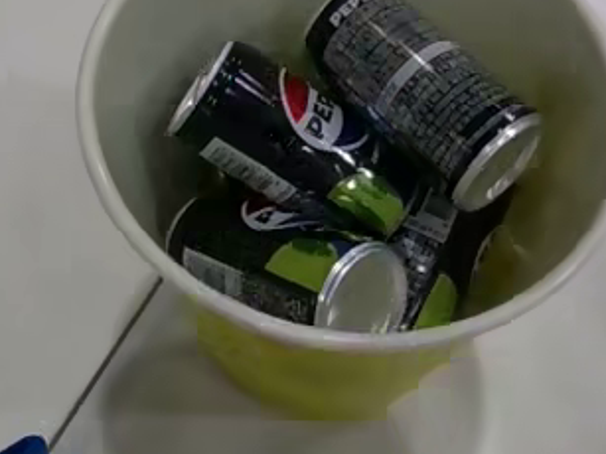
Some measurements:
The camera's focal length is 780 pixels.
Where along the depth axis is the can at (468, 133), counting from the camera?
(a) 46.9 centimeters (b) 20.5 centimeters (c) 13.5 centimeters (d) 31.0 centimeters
(d) 31.0 centimeters
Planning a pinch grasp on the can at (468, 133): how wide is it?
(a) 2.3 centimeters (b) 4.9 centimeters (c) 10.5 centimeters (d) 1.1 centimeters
(b) 4.9 centimeters
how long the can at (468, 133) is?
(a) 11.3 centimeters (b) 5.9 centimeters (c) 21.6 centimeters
(a) 11.3 centimeters
